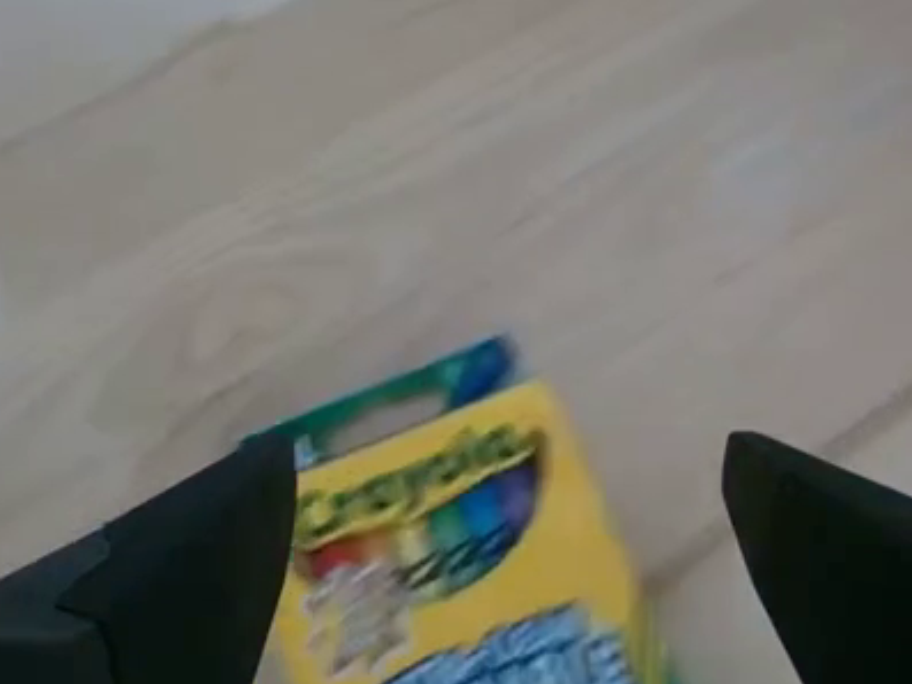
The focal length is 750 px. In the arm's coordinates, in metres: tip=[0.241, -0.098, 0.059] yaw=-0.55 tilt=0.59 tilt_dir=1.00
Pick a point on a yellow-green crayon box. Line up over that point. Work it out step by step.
Yellow-green crayon box: at (465, 627)
Spot straight below the gripper: (494, 487)
Error right in the image: about -0.006 m
Error up in the image: about -0.028 m
Image right, in the arm's axes = (cos(yaw), sin(yaw)) = (cos(-0.55), sin(-0.55)) = (0.853, -0.523)
Image up, in the arm's axes = (-sin(yaw), cos(yaw)) = (0.523, 0.853)
Move = error right * image right + error up * image up = -0.006 * (0.853, -0.523) + (-0.028) * (0.523, 0.853) = (-0.020, -0.021) m
New position = tip + move = (0.241, -0.098) + (-0.020, -0.021) = (0.221, -0.119) m
Distance to move = sqrt((-0.020)^2 + (-0.021)^2) = 0.029 m
Lined up before the move (within 0.02 m)? 0.029 >= 0.02, so no
